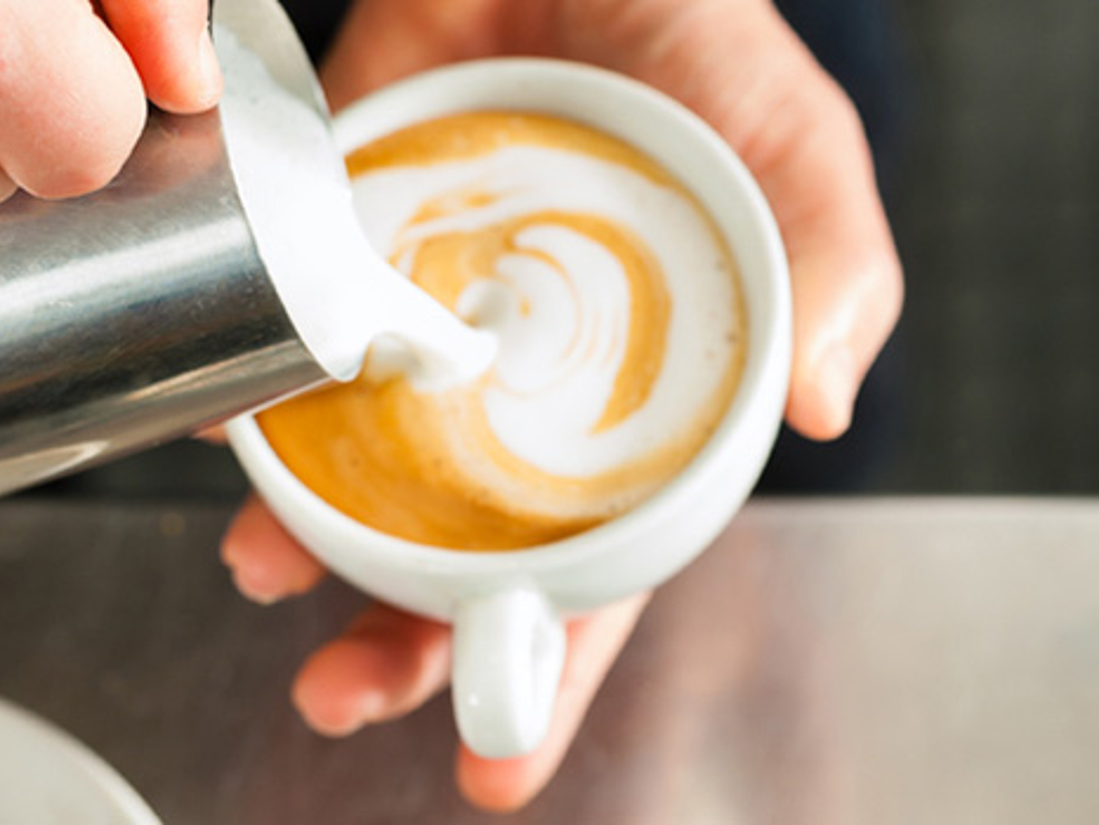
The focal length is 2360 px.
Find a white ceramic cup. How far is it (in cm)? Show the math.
Position in the image: (623, 545)
Endpoints: (472, 748), (647, 88)
Size in the image = √((647 - 472)² + (748 - 88)²) = 683 px
Real size ≈ 12.2 cm
Depth = focal length × real size / size in the image = 2360 × 12.2 / 683 = 42.2 cm
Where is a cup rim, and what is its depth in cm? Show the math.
Position in the image: (755, 359)
Endpoints: (491, 571), (623, 76)
Size in the image = √((623 - 491)² + (571 - 76)²) = 512 px
Real size ≈ 9.5 cm
Depth = focal length × real size / size in the image = 2360 × 9.5 / 512 = 43.8 cm
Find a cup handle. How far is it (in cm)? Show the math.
Position in the image: (505, 670)
Endpoints: (498, 757), (515, 588)
Size in the image = √((515 - 498)² + (757 - 588)²) = 170 px
Real size ≈ 3.0 cm
Depth = focal length × real size / size in the image = 2360 × 3.0 / 170 = 41.6 cm
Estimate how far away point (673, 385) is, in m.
0.432
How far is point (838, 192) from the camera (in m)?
0.496
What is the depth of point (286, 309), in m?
0.377
